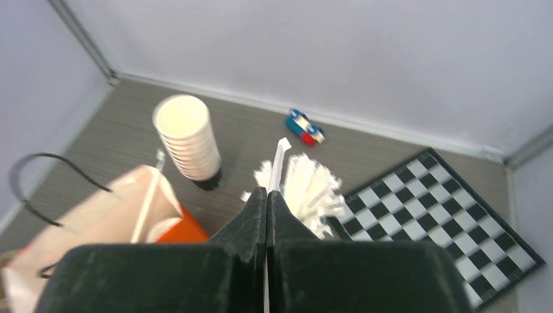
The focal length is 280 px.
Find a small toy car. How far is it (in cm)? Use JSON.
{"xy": [308, 132], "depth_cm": 70.3}
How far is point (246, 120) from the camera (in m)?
0.783
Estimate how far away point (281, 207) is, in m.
0.111
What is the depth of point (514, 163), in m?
0.679
